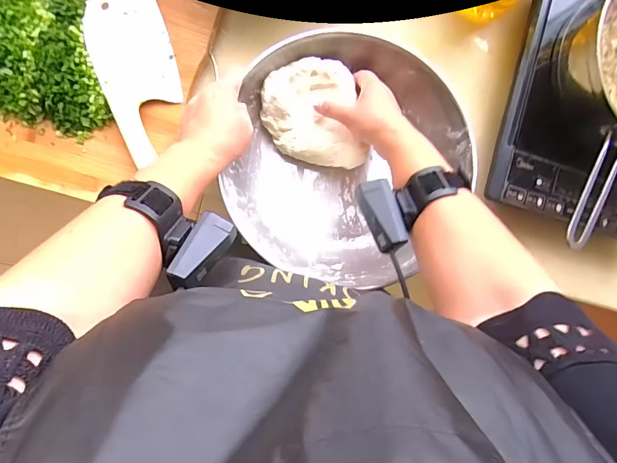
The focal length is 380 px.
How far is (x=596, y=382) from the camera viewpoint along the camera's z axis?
203mm

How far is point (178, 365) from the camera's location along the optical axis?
14.7 cm

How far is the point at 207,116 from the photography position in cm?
38.8

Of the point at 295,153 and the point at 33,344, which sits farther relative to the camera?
the point at 295,153

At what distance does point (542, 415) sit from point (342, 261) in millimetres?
345

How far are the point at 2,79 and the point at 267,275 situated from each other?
1.233 ft

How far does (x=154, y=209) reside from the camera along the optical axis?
29.8cm

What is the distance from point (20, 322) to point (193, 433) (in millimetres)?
141

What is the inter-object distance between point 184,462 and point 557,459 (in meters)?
0.133

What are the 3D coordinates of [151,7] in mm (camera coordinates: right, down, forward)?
(-196, -279, 474)

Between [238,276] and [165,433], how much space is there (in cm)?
23.2

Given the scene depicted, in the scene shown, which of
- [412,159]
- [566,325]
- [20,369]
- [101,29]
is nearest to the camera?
[20,369]

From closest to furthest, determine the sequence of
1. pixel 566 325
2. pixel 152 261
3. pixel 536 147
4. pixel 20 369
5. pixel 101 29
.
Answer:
pixel 20 369
pixel 566 325
pixel 152 261
pixel 101 29
pixel 536 147

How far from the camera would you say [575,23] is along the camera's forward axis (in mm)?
510

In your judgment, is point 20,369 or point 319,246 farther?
point 319,246

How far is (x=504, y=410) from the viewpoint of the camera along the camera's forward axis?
0.156m

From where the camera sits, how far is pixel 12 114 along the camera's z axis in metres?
0.447

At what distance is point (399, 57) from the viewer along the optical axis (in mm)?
502

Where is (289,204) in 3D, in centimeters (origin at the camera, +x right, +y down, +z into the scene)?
(-2.6, -3.6, 50.7)

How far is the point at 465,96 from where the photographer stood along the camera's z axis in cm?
57.8

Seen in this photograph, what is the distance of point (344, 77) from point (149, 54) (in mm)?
242

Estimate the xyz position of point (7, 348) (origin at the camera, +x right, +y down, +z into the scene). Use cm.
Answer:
(-14.7, 5.7, 18.6)

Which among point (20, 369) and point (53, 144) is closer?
point (20, 369)
